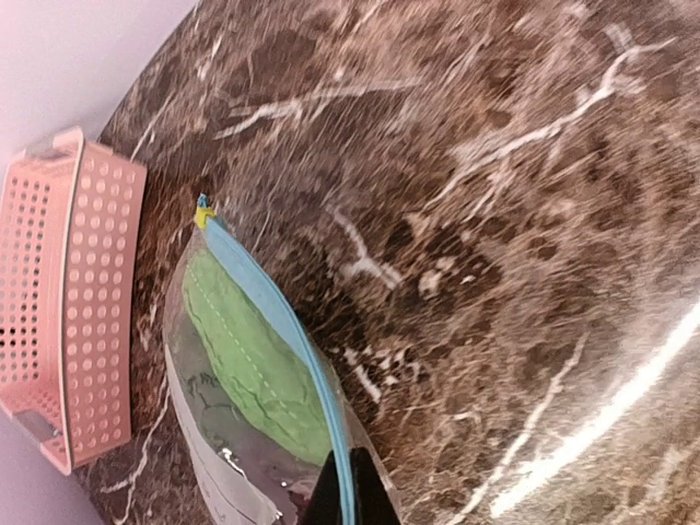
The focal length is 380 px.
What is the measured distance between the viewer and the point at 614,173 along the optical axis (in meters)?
0.18

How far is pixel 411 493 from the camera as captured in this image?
0.21 m

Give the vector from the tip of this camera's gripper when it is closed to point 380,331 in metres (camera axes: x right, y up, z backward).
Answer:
(0.022, 0.013, -0.133)

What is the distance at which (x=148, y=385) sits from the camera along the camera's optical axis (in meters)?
0.30

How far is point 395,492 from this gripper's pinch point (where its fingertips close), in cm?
15.7

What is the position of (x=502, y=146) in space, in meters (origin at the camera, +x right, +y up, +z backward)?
(0.098, 0.071, -0.205)

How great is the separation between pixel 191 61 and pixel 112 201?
0.16 m

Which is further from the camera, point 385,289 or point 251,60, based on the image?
point 251,60

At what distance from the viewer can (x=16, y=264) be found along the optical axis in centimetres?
33.3

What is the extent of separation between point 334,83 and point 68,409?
33.0 cm

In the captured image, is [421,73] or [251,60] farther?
[251,60]

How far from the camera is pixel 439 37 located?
22.3 centimetres

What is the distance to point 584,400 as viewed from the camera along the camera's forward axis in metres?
0.18

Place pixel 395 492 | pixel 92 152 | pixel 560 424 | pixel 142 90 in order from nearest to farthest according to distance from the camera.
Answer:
pixel 560 424, pixel 395 492, pixel 92 152, pixel 142 90

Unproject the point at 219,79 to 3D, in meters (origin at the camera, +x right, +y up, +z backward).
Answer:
(-0.107, 0.163, -0.292)

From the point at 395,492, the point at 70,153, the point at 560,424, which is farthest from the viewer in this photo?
the point at 70,153

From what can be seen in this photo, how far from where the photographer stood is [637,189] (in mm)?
172

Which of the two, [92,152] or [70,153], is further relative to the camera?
[70,153]

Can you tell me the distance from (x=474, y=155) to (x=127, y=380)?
1.124ft

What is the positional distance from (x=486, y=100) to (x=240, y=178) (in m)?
0.18

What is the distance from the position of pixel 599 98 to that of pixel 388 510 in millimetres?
247

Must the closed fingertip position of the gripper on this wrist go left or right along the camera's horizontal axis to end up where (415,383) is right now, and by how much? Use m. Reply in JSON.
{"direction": "right", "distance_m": 0.042}

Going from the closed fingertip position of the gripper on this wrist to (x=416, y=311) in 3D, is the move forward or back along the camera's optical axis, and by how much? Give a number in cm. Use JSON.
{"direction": "forward", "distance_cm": 12.6}

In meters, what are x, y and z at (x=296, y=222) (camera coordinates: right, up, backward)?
(-0.030, 0.028, -0.252)

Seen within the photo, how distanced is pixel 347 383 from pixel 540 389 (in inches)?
4.71

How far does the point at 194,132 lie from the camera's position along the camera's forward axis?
29.7 cm

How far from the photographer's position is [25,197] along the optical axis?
0.34 meters
